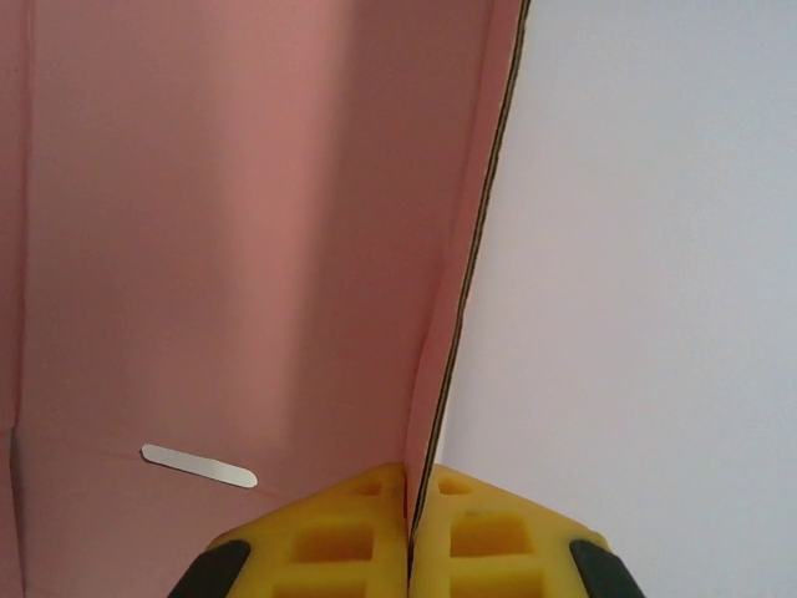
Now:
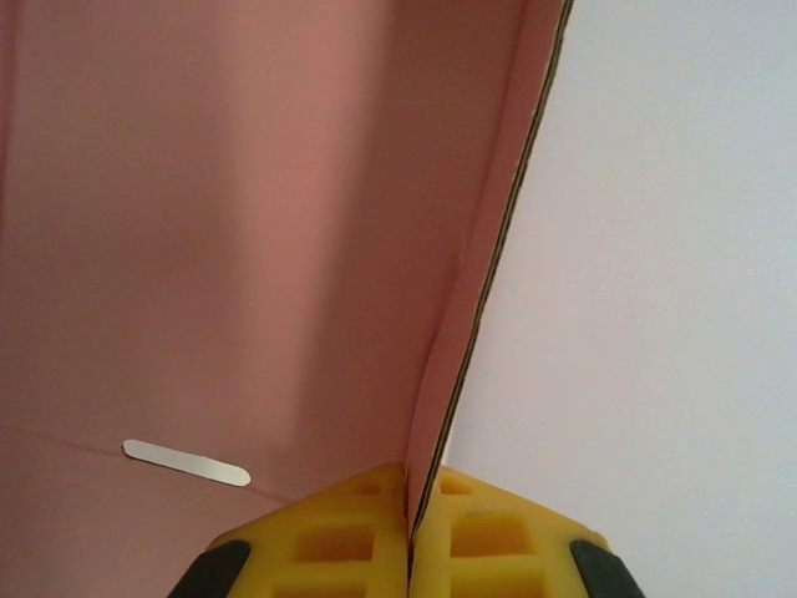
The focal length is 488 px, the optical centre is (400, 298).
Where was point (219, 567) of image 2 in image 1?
on the gripper
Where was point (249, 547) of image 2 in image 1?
on the gripper
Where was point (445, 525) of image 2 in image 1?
on the gripper
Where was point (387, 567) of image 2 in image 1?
on the gripper
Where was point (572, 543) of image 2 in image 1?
on the gripper
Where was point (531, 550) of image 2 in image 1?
on the gripper
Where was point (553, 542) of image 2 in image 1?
on the gripper
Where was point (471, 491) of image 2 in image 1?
on the gripper
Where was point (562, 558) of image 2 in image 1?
on the gripper
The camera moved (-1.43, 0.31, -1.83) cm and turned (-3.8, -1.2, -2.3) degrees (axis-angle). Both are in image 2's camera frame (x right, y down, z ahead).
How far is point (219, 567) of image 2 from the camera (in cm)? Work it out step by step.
In image 1: it moves with the camera, so can't triangulate
Depth by eye ≈ 5.8 cm
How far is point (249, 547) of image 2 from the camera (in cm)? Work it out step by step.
In image 1: it moves with the camera, so can't triangulate
Depth by eye ≈ 6.2 cm
